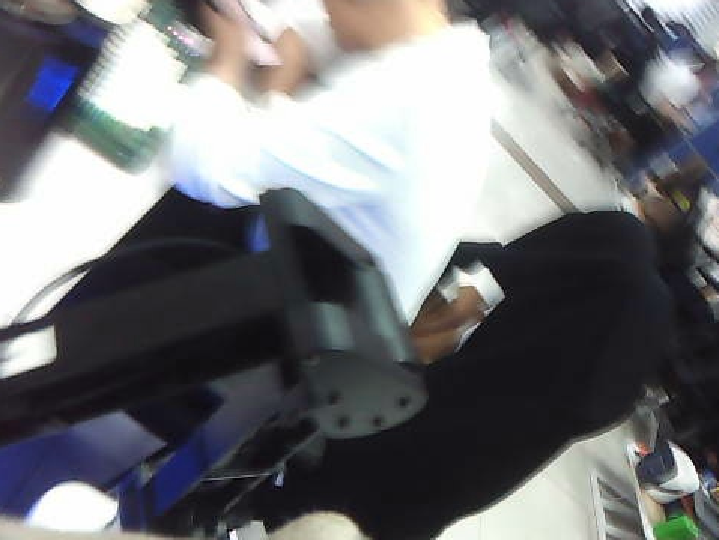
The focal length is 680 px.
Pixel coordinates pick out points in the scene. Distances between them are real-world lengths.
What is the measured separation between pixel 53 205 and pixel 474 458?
65.4 cm

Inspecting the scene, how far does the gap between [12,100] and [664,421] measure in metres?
3.31

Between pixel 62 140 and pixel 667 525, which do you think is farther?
pixel 667 525

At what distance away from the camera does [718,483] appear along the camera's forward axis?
289.7cm

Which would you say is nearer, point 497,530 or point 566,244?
point 566,244

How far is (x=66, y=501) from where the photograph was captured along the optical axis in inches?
24.92

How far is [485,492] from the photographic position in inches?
39.50

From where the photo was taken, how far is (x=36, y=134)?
2.682ft

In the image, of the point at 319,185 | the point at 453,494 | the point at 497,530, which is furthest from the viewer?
the point at 497,530

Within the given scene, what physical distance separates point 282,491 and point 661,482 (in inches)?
86.70

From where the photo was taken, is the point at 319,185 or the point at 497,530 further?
the point at 497,530

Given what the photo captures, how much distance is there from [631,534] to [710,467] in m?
0.59

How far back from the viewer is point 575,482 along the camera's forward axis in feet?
9.37

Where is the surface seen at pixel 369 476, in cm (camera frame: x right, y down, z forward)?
(1.5, 31.2, 103.2)

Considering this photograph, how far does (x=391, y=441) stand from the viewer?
3.330ft

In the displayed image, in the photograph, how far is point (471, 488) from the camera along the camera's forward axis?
3.293 feet

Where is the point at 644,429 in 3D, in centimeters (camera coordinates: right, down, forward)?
(145.4, 81.6, 338.2)

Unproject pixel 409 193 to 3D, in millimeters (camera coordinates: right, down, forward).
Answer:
(61, -93, 827)

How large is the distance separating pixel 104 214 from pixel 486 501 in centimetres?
67.5

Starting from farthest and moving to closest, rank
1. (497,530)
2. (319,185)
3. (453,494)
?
1. (497,530)
2. (453,494)
3. (319,185)

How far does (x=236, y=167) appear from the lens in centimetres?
84.3

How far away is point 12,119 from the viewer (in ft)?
2.64

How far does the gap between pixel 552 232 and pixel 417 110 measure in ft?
1.19
